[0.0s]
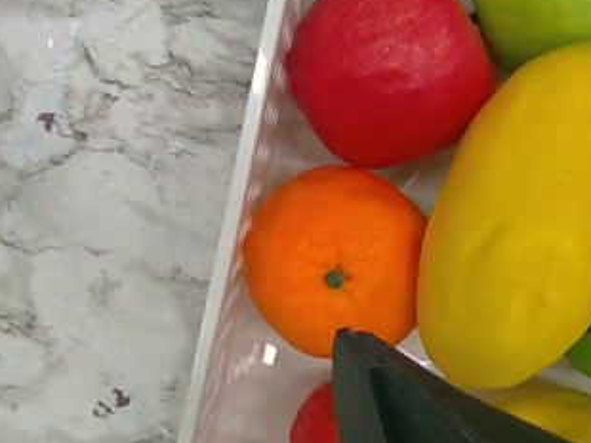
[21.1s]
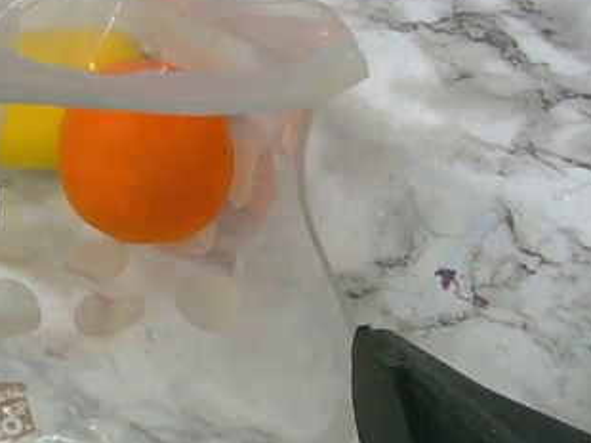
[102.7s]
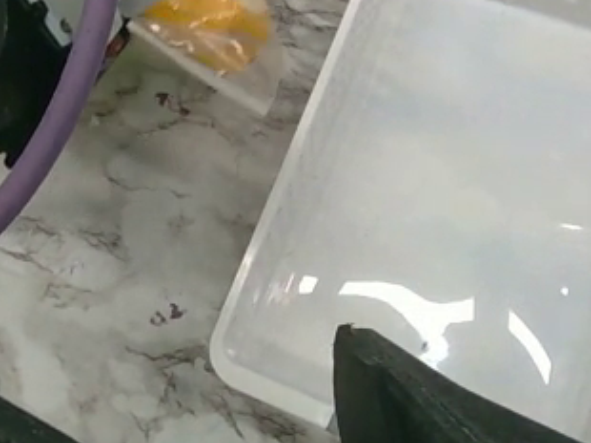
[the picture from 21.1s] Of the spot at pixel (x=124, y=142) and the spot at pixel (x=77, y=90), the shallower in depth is the spot at pixel (x=77, y=90).
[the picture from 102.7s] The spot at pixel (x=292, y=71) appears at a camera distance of 48 cm.
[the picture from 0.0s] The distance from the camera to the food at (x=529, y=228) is 24 cm.
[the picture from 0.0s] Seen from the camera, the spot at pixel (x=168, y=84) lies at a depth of 34 cm.
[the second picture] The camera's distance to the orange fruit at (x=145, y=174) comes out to 28 cm.
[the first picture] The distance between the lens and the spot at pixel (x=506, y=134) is 26 cm.
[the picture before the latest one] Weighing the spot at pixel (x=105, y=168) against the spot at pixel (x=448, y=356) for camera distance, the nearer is the spot at pixel (x=105, y=168).
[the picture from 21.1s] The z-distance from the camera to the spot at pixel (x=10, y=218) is 38 cm.
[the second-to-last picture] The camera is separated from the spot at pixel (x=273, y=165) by 35 cm.
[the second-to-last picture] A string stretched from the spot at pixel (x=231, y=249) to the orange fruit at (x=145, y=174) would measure 9 cm.
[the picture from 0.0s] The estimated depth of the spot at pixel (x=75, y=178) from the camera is 34 cm.
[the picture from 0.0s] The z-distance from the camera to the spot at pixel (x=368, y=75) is 27 cm.
